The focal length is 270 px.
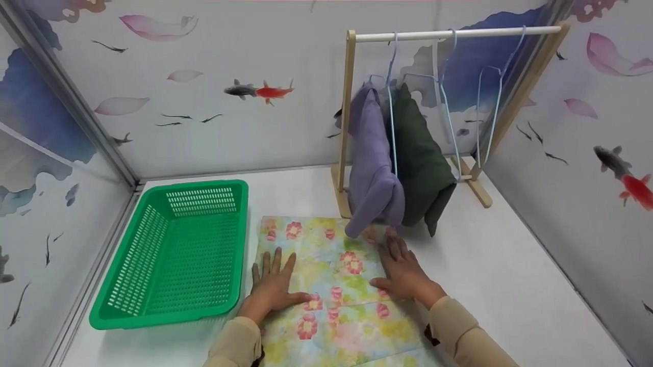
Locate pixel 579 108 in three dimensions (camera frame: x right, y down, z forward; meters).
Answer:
(0.624, -0.180, 0.656)

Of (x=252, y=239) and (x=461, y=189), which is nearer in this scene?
(x=252, y=239)

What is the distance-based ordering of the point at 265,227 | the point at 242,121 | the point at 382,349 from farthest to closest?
the point at 242,121 > the point at 265,227 > the point at 382,349

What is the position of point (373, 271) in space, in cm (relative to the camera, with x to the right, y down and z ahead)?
(12.5, 21.4, 65.2)

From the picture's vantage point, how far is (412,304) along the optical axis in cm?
59.0

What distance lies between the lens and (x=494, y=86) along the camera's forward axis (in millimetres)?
823

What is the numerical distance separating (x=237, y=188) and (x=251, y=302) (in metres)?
0.313

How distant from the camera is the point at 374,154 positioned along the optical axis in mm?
606

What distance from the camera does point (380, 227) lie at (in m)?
0.722

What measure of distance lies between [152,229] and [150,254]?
0.205 feet

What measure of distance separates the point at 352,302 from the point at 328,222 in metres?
0.217

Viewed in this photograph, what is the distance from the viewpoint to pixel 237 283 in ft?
1.747

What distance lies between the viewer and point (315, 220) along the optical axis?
74.4cm

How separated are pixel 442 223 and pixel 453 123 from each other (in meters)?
0.357

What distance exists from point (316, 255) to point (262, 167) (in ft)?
1.326

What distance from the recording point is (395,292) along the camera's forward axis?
577 millimetres

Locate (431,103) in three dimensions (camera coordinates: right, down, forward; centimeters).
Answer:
(34.2, -24.9, 84.3)

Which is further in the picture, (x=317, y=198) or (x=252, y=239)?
(x=317, y=198)

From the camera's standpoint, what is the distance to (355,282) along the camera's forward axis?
0.629 metres

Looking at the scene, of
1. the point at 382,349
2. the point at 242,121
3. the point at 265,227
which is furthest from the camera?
the point at 242,121

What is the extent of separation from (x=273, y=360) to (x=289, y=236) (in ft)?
0.921

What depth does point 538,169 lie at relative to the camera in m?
0.760

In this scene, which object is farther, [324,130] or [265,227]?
[324,130]
